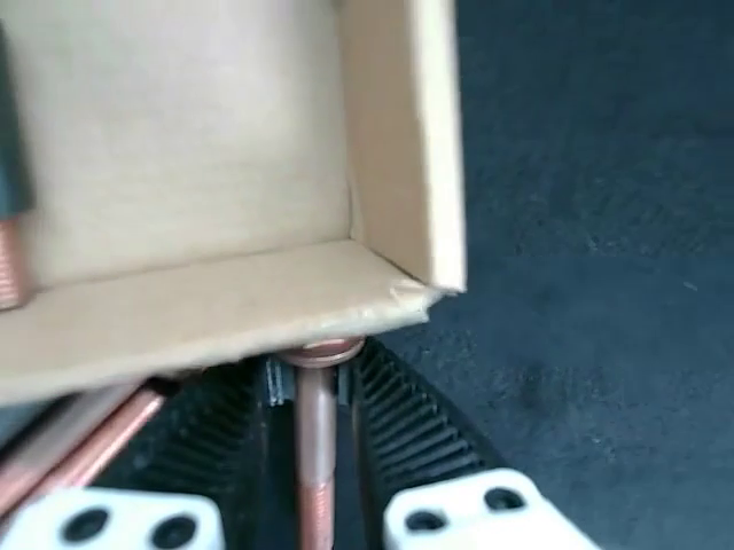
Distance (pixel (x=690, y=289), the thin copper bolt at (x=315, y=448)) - 10.9 cm
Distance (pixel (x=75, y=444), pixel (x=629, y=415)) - 14.3 cm
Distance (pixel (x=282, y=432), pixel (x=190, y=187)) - 6.3 cm
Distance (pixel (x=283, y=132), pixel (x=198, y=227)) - 2.9 cm
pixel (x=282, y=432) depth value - 12.9 cm
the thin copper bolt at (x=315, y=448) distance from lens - 12.2 cm
